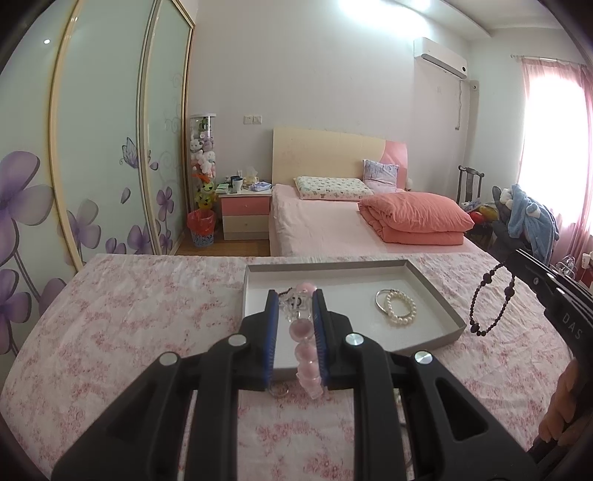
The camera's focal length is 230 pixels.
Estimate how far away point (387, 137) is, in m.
2.196
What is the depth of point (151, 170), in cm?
133.4
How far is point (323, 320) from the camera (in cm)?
9.1
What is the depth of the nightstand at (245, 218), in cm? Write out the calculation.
Real span ≈ 46.4 cm
Endpoints: (244, 189), (246, 239)
Span in the image = √((246 − 244)² + (239 − 189)²) = 50 px
Distance from the camera = focal length × real span / span in the image = 230 × 46.4 / 50 = 213.4 cm
